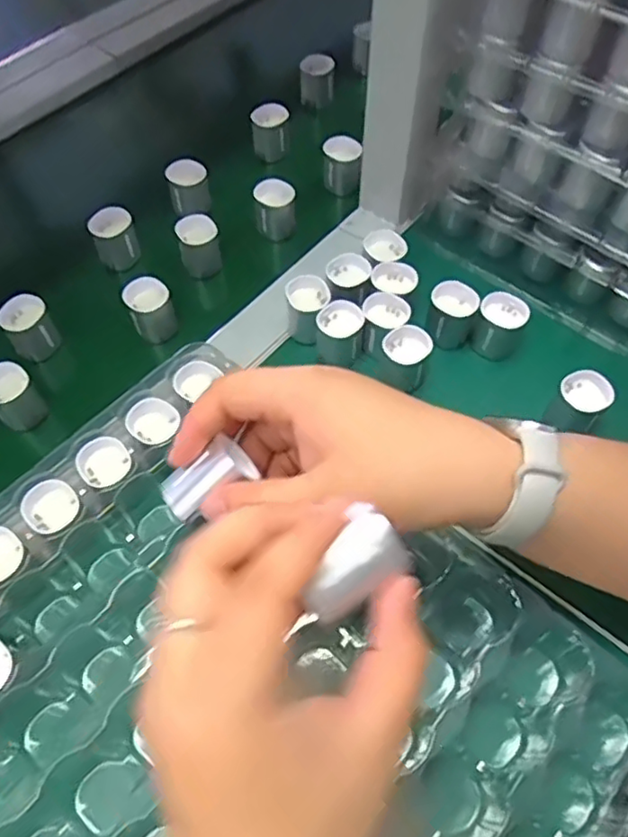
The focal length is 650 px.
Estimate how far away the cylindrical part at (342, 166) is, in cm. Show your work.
Edges: (342, 134), (342, 197)
Actual size: about 5.1 cm
Size in pixels = 197 - 134 = 63 px
Distance from the camera = focal length * actual size / size in pixels = 650 * 5.1 / 63 = 52.6 cm
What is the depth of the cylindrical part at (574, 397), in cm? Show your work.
Edges: (595, 370), (563, 431)
Actual size: about 4.3 cm
Size in pixels = sqrt((595 - 563)^2 + (431 - 370)^2) = 69 px
Distance from the camera = focal length * actual size / size in pixels = 650 * 4.3 / 69 = 40.5 cm
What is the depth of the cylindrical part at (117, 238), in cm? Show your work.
Edges: (102, 208), (127, 270)
Actual size: about 5.1 cm
Size in pixels = sqrt((127 - 102)^2 + (270 - 208)^2) = 67 px
Distance from the camera = focal length * actual size / size in pixels = 650 * 5.1 / 67 = 49.5 cm
